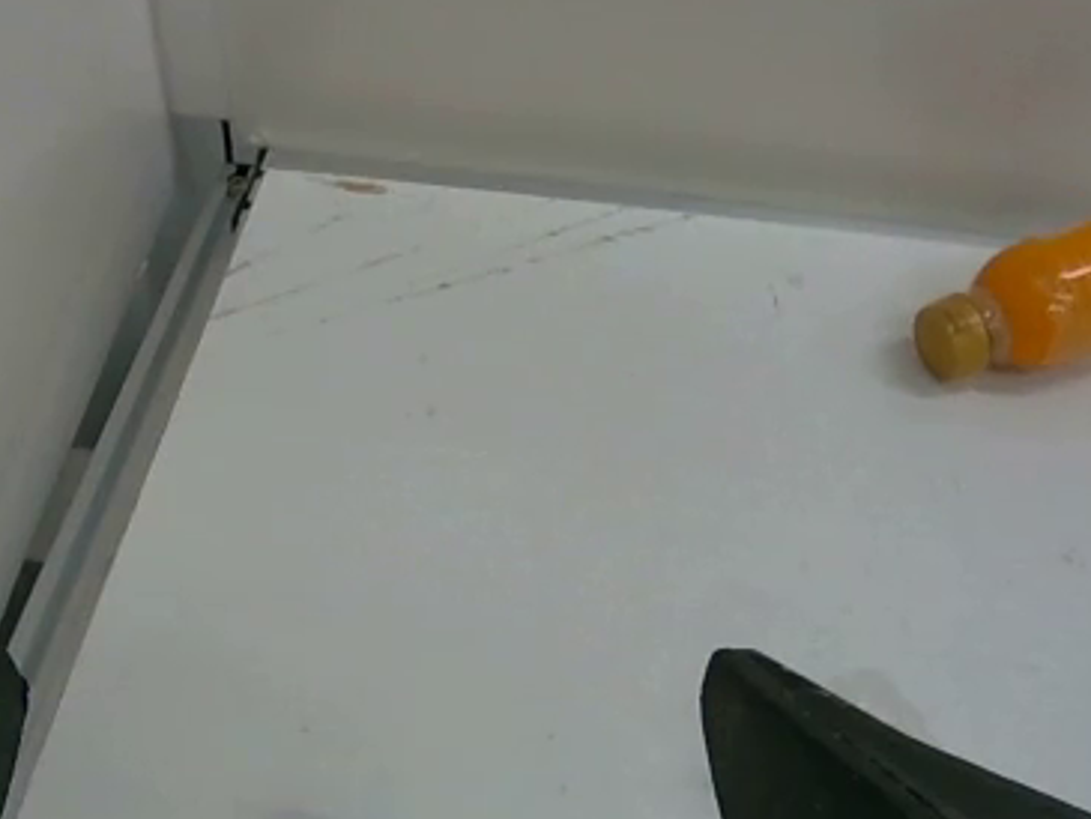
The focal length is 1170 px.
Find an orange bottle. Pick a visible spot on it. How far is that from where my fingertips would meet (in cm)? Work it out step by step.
Where the fingertips would meet: pixel (377, 676), depth ≈ 14.9 cm
Orange bottle: pixel (1056, 300), depth ≈ 54.4 cm
Ahead = object depth − fingertip depth = 54.4 − 14.9 = 39.5 cm
Right of the fingertips ≈ 30.3 cm
Down from the fingertips ≈ -13.3 cm
Distance = √(ahead² + right² + down²) = √(39.5² + 30.3² + (-13.3)²) = 51.5 cm
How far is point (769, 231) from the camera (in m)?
0.650
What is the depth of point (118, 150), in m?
0.647
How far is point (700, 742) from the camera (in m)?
0.467
